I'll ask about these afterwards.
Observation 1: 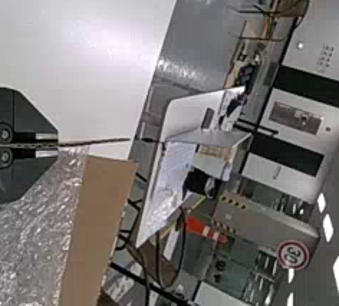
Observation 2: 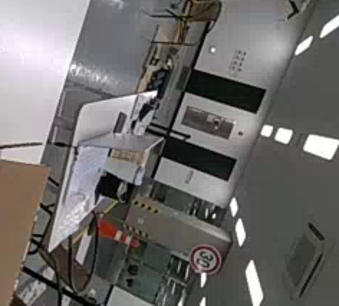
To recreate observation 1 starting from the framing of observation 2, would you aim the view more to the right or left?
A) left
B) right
A
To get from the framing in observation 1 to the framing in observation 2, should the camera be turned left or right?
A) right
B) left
A
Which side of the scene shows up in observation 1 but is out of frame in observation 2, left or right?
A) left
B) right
A
